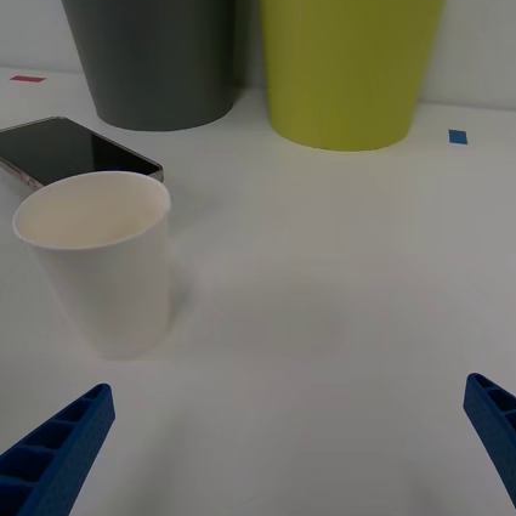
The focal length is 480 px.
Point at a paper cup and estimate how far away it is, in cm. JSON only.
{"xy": [106, 251], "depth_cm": 20.7}
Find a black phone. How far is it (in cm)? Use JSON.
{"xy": [37, 154], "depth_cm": 37.4}
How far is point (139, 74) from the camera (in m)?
0.467
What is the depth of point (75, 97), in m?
0.584
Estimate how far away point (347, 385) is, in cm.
25.1
